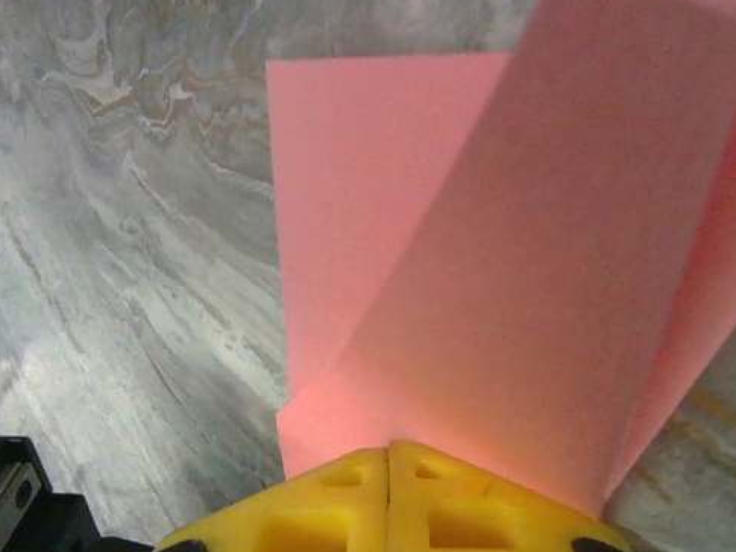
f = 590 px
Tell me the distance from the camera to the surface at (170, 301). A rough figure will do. 16 cm
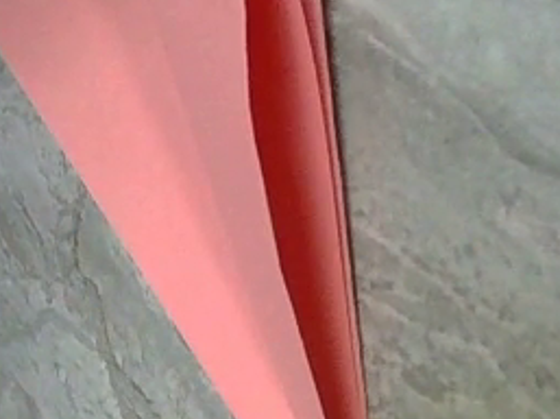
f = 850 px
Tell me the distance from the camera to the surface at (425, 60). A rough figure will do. 8 cm
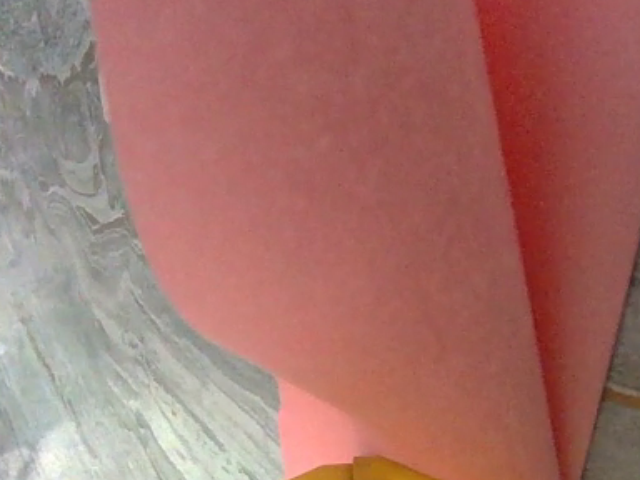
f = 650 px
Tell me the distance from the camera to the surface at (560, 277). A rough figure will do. 6 cm
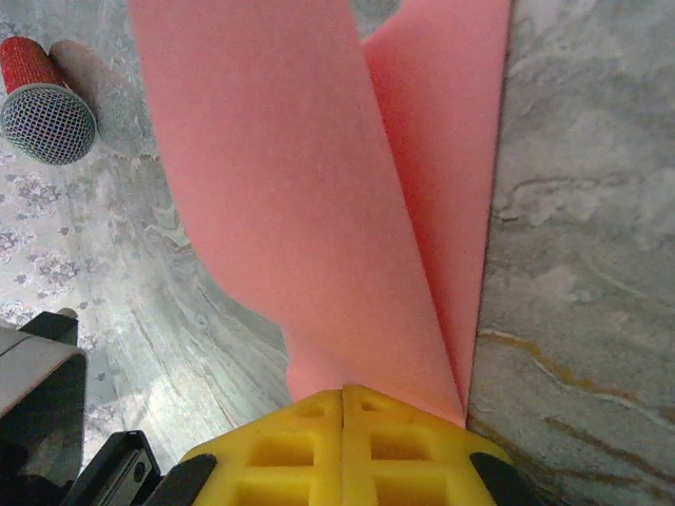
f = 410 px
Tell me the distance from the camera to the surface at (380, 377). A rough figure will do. 9 cm
